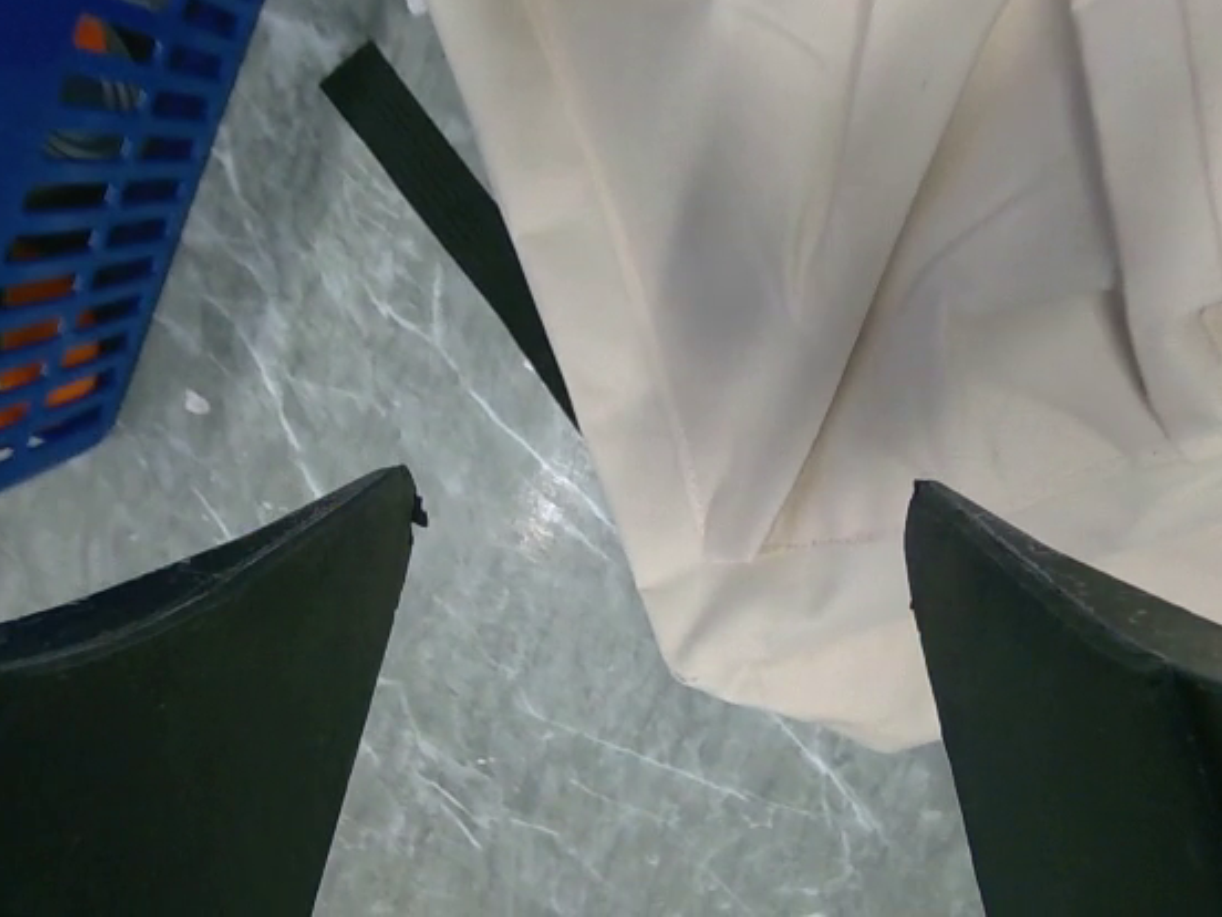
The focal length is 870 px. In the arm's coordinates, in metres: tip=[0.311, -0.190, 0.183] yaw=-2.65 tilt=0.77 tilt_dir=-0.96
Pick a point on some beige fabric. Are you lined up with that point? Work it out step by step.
Beige fabric: pixel (977, 173)
Where the gripper would land if lowered straight down: (715, 410)
Error right in the image: about 0.062 m
Error up in the image: about 0.061 m
Image right, in the arm's axes = (cos(yaw), sin(yaw)) = (cos(-2.65), sin(-2.65)) = (-0.882, -0.472)
Image up, in the arm's axes = (-sin(yaw), cos(yaw)) = (0.472, -0.882)
Move = error right * image right + error up * image up = 0.062 * (-0.882, -0.472) + 0.061 * (0.472, -0.882) = (-0.026, -0.083) m
New position = tip + move = (0.311, -0.190) + (-0.026, -0.083) = (0.285, -0.273) m
Length of the move = sqrt((-0.026)^2 + (-0.083)^2) = 0.087 m
Lined up (within 0.02 m)? 0.087 >= 0.02, so no
